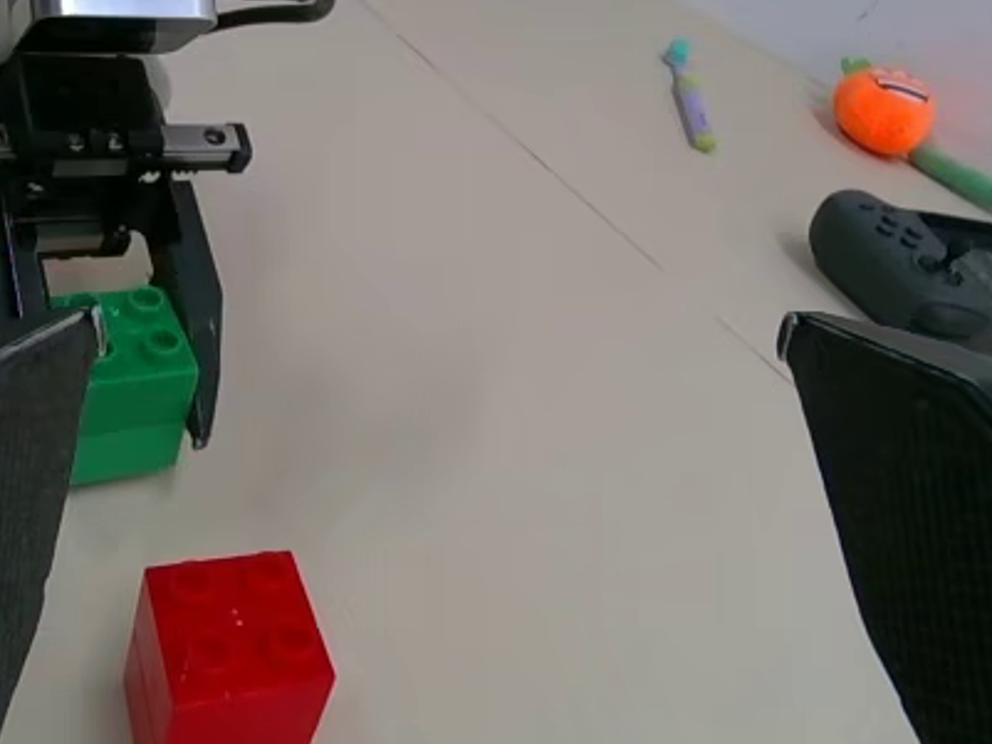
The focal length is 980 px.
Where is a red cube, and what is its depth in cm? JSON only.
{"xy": [228, 661], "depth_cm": 17.8}
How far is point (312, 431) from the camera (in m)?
0.291
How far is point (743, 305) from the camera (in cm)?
43.3
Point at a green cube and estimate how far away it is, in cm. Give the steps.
Location: (144, 376)
Edges: (122, 292), (140, 476)
Span in pixels = √((140 − 122)² + (476 − 292)²) = 185 px
Actual span ≈ 4.8 cm
Distance = focal length × actual span ÷ span in pixels = 980 × 4.8 ÷ 185 = 25.4 cm
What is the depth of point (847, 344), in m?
0.090
